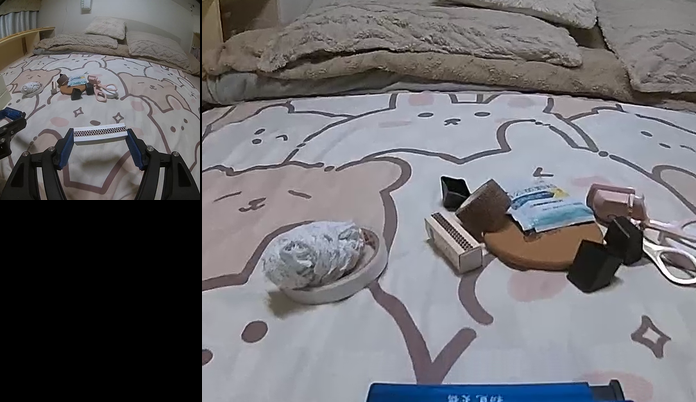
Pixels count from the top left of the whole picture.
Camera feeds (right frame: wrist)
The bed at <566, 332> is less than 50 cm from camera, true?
Yes.
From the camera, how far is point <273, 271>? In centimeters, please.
24.1
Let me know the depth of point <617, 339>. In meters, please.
0.211
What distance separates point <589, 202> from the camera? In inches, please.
13.3
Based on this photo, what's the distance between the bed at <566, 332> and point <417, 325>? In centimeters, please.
9.2
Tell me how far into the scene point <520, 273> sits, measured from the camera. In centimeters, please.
27.4
